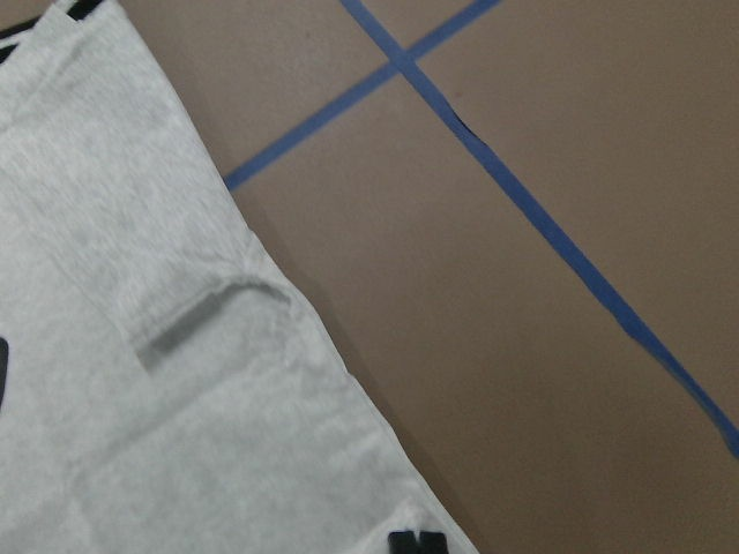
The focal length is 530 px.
The camera is separated from the spot at pixel (545, 523) by 0.241 meters.
The vector from the spot at pixel (192, 37) to the spot at pixel (545, 523) has a length of 0.338 meters.
Along the camera's viewing axis, the spot at pixel (366, 283) is 0.280 meters out.
Measured from the camera, the spot at pixel (170, 219) is 0.296 meters away.
From where the picture was taken, the spot at pixel (192, 37) is about 0.335 meters away.
From the viewpoint of this photo, the spot at pixel (408, 308) is 0.274 meters away.
Measured point to point, the spot at pixel (366, 283) and the spot at pixel (170, 219) are 0.116 meters apart.
Along the camera's viewing axis, the spot at pixel (165, 290) is 0.288 meters out.
